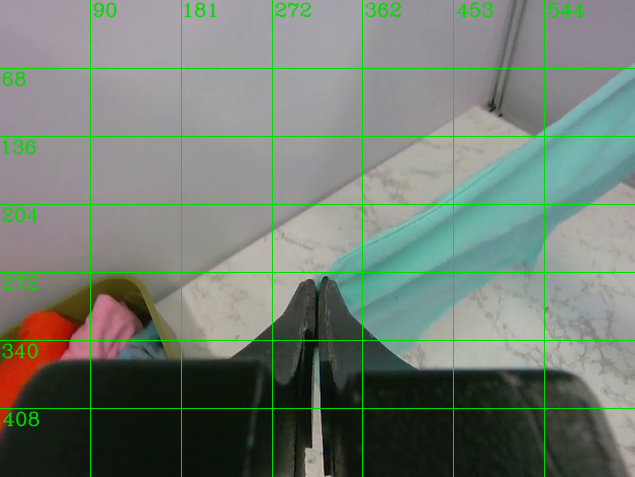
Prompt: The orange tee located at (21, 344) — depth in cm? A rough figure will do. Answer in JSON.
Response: {"result_cm": 59}

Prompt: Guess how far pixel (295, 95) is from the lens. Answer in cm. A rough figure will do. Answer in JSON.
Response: {"result_cm": 70}

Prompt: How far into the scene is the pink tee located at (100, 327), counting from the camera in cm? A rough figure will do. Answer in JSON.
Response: {"result_cm": 61}

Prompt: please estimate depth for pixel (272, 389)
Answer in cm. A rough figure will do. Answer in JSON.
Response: {"result_cm": 4}

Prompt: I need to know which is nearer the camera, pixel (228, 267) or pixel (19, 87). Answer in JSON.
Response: {"result": "pixel (19, 87)"}

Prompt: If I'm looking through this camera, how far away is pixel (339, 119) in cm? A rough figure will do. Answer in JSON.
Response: {"result_cm": 79}

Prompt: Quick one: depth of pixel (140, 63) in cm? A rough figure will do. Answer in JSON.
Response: {"result_cm": 53}

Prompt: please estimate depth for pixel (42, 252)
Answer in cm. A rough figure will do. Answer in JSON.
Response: {"result_cm": 61}

